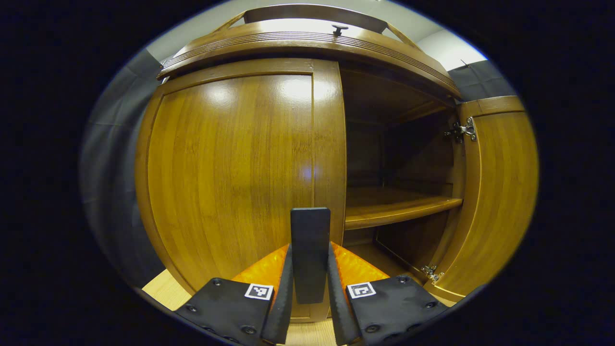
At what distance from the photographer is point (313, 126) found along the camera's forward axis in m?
0.147

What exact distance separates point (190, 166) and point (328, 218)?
6.06 inches

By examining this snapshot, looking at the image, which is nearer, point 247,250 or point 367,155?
point 247,250

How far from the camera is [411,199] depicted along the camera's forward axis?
0.794 ft

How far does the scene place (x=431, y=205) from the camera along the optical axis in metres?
0.178

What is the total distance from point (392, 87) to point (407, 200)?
9.03 inches

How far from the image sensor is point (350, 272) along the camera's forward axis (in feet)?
0.276

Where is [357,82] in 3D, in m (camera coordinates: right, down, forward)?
(0.080, -0.167, 0.192)

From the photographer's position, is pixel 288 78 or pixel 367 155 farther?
pixel 367 155

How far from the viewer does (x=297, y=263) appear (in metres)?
0.117

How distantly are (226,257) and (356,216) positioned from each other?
17.0cm

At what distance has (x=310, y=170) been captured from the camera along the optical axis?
14.9 cm

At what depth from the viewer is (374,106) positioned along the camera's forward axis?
12.06 inches

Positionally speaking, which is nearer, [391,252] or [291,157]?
[291,157]

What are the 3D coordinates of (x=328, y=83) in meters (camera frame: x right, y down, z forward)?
(0.026, -0.119, 0.146)

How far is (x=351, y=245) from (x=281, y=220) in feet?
1.681

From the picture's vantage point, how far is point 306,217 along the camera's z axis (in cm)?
12.2

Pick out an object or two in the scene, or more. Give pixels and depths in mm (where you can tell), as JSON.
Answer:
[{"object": "metal hinge", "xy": [464, 129]}, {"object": "curved wooden shelf", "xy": [393, 208], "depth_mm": 191}, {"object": "small dark knob", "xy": [338, 28]}]
